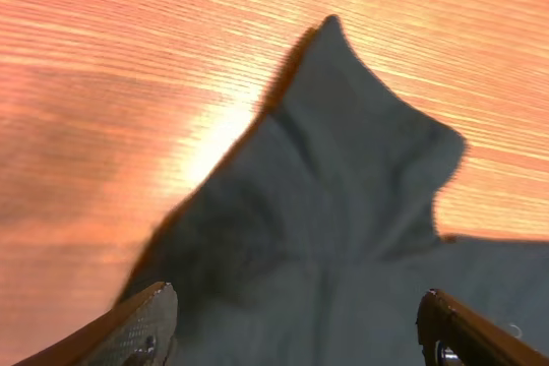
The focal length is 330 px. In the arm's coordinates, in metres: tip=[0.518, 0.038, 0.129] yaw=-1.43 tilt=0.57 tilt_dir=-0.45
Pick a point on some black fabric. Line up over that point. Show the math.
Black fabric: at (302, 255)
Where the gripper would land: (231, 234)
Offset right in the image ≈ 0.051 m
Offset up in the image ≈ -0.017 m
Image right, in the arm's axes = (cos(yaw), sin(yaw)) = (cos(-1.43), sin(-1.43)) = (0.140, -0.990)
Image up, in the arm's axes = (-sin(yaw), cos(yaw)) = (0.990, 0.140)
Move = offset right × image right + offset up × image up = 0.051 × (0.140, -0.990) + (-0.017) × (0.990, 0.140) = (-0.010, -0.053) m
Target = tip + move = (0.518, 0.038) + (-0.010, -0.053) = (0.508, -0.015) m
Distance to move = √((-0.010)² + (-0.053)²) = 0.054 m
Lined up to begin with (within 0.02 m)? 0.054 ≥ 0.02, so no
